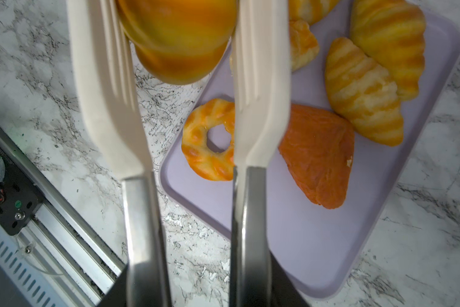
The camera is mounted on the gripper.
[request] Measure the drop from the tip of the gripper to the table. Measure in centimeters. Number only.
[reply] 19.9
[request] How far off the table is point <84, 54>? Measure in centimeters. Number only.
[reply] 25.1
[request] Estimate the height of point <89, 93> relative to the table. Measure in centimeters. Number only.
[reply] 25.0
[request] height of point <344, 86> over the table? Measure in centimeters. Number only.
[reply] 3.8
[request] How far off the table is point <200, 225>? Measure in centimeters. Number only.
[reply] 0.0
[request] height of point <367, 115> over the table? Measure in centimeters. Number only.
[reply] 3.9
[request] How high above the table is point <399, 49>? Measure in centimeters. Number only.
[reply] 4.4
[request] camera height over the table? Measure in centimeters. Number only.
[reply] 29.8
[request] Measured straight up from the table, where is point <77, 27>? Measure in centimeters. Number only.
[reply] 25.1
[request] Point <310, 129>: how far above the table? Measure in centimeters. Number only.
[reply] 4.3
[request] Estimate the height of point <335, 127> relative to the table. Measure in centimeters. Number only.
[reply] 4.2
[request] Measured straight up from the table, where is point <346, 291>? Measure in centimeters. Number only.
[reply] 0.0
